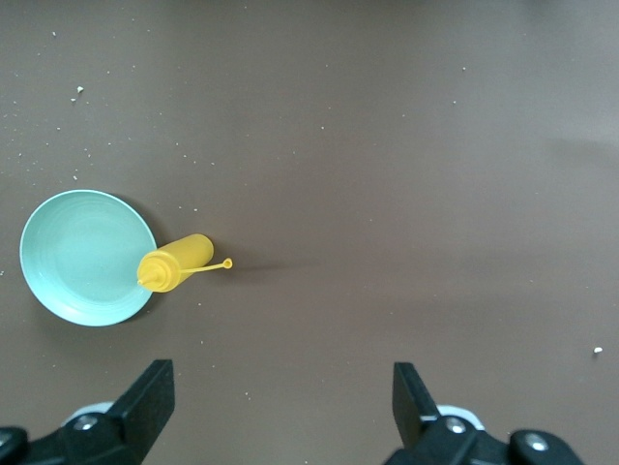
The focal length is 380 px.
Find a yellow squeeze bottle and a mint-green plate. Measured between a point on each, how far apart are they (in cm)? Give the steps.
Yellow squeeze bottle: at (168, 265), depth ≈ 41.0 cm
Mint-green plate: at (84, 244), depth ≈ 54.5 cm
Offset in the image plane ≈ 17.8 cm
Depth offset = 54.5 - 41.0 = 13.5 cm
Distance = sqrt(offset in the image plane^2 + depth offset^2) = sqrt(17.8^2 + 13.5^2) = 22.3 cm
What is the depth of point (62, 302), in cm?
54.6
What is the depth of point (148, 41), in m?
0.506
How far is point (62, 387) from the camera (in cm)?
58.5
